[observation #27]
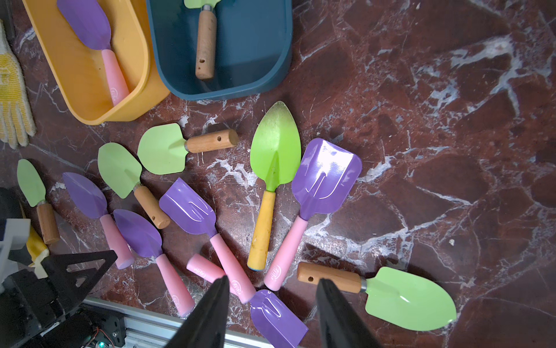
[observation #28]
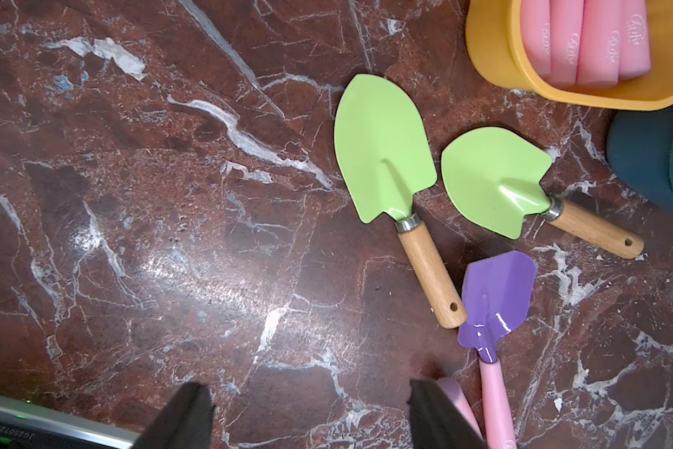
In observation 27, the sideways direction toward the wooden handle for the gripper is left.
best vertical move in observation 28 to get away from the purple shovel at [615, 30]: down
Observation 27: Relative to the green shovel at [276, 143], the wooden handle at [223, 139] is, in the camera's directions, 71 mm to the left, 3 mm up and 10 mm back.
